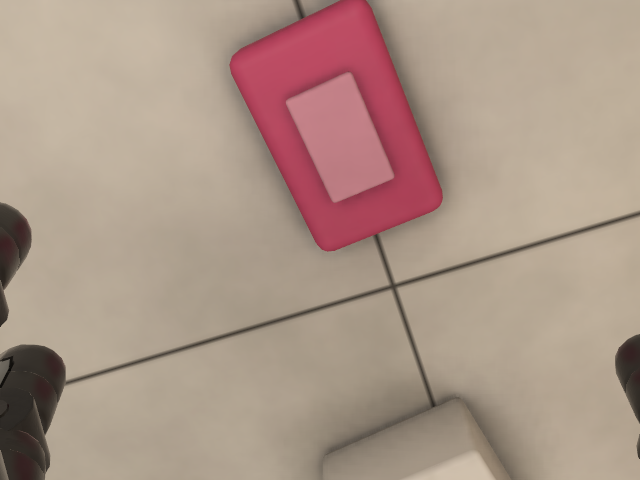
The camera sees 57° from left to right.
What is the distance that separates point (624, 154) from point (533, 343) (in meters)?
0.120

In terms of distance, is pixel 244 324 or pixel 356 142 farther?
pixel 244 324

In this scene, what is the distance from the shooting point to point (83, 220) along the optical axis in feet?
1.047

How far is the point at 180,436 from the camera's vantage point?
382mm

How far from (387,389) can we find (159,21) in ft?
0.802

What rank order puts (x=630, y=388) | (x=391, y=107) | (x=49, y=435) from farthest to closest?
(x=49, y=435) → (x=391, y=107) → (x=630, y=388)

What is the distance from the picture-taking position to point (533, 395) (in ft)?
1.201

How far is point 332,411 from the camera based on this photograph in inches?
14.67

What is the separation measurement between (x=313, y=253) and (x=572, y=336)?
0.162m

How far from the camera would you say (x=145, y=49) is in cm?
28.2

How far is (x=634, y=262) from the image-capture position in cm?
32.7

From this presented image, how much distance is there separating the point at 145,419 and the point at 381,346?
0.522 ft

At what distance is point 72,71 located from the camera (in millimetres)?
286

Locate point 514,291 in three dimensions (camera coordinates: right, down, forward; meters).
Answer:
(0.111, 0.029, 0.335)

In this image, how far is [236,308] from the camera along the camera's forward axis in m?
0.342

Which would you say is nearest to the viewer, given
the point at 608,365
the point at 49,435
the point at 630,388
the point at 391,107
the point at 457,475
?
the point at 630,388

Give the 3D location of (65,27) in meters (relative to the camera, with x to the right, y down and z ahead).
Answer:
(-0.120, -0.100, 0.278)

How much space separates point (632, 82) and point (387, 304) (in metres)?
0.169

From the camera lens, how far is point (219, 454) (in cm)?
38.8

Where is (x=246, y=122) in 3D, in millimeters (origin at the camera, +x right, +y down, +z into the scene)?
(-37, -59, 296)

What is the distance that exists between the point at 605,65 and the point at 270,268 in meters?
0.199

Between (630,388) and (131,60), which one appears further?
(131,60)

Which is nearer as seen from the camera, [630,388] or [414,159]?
[630,388]
